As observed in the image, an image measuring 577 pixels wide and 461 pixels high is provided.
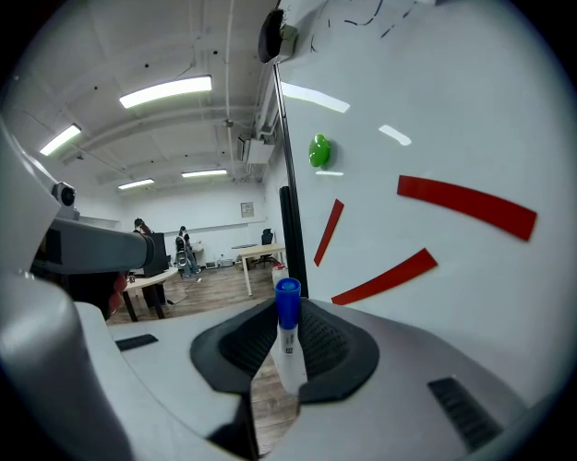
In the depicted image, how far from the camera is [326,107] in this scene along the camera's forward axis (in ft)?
0.323

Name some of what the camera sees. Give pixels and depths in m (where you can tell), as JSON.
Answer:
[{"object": "glossy white board", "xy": [434, 116]}, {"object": "blue cap", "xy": [287, 305], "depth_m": 0.096}]

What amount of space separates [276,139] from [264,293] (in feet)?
10.382

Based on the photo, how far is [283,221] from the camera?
0.693 feet

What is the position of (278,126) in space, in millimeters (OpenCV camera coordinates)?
(-209, -2139, 2473)

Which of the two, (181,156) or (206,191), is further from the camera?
(206,191)

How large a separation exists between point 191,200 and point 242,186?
1790mm

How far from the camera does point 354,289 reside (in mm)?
101

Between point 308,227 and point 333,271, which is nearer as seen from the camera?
point 333,271

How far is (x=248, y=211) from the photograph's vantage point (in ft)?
15.618

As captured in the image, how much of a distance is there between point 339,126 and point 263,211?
4.996m

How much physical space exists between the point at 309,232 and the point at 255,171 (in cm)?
476.6

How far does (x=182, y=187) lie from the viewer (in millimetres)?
3868

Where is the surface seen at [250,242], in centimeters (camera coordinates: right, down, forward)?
(-136.4, 41.7, 491.0)

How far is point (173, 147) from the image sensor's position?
2.574m

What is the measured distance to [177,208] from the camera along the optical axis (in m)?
3.901

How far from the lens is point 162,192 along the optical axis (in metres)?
3.629

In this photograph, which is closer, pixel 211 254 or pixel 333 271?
pixel 333 271
